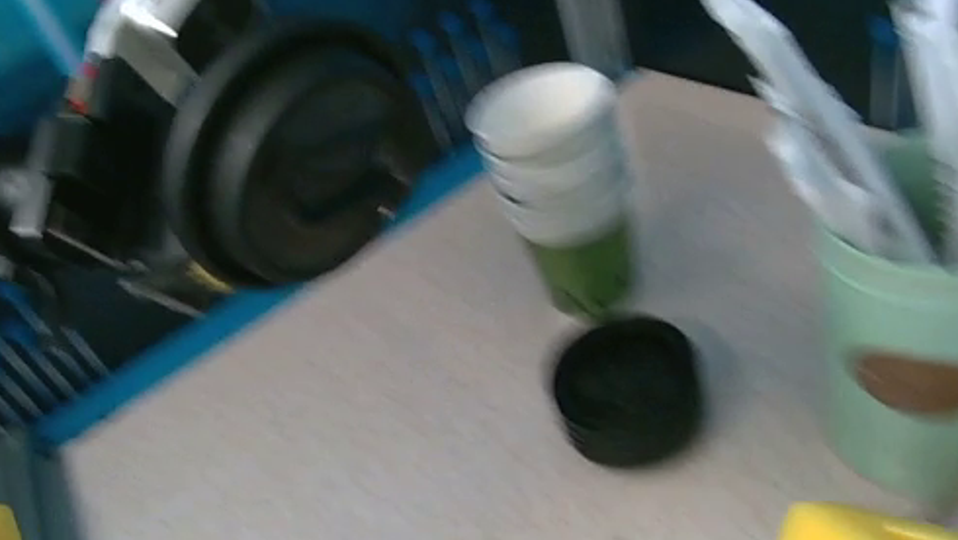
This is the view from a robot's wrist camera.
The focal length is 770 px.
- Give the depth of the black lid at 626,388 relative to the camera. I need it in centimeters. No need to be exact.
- It's about 46 cm away.
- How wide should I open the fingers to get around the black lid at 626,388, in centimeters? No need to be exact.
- My estimate is 8 cm.
